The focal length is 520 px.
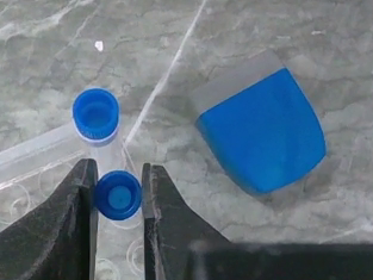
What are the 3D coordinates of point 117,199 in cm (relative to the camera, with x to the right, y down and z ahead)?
(-1.9, 1.6, 13.8)

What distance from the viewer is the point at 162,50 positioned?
0.239m

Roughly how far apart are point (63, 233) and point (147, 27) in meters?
0.162

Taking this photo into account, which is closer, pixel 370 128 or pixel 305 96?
pixel 305 96

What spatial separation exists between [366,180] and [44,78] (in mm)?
151

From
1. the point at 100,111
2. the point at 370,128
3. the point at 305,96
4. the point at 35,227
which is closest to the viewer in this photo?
the point at 35,227

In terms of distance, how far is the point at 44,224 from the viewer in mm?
99

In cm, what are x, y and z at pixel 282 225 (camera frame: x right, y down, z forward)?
(4.1, 3.6, 22.7)

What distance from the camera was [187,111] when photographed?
234 mm

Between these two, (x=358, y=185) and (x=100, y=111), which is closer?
(x=100, y=111)

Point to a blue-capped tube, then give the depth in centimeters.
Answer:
[117,195], 13.8 centimeters

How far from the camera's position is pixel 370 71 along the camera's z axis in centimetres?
24.8

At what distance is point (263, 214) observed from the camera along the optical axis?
0.227 metres

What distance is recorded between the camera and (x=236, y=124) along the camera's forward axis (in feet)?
0.697

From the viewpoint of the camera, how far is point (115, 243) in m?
0.216

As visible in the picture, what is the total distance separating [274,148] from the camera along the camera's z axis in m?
0.213

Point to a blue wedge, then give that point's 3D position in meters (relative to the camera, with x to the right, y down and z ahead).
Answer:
[260,129], at (0.030, -0.005, 0.213)

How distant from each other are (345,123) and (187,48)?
0.260ft

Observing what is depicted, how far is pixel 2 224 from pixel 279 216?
117mm
